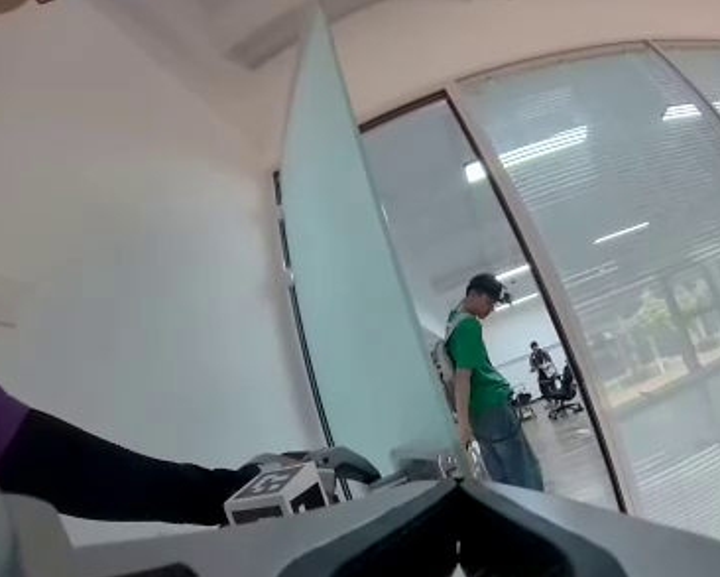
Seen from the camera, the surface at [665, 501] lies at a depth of 43.9 centimeters.
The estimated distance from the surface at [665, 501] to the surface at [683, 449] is 18.0 centimeters.
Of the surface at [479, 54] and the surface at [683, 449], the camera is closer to the surface at [683, 449].
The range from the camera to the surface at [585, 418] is 66.6 centimeters.
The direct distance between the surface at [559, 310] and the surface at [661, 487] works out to 68.2 centimeters.
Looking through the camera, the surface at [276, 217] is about 139.2 centimeters away.
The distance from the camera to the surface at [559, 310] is 75.8 centimeters.
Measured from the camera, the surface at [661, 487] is 46.1 centimeters away.
